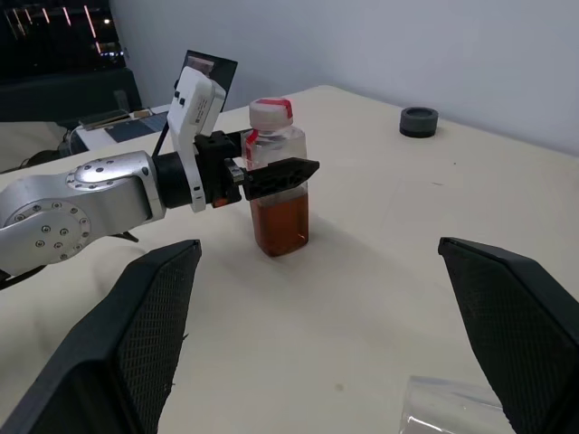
> How wide should I open the fingers to get around the white cap?
around 0.037 m
> Of the white cap and the bottle, which one is farther from the camera?
the bottle
> The bottle at (280, 214) from the white cap at (270, 113), distance?
around 0.101 m
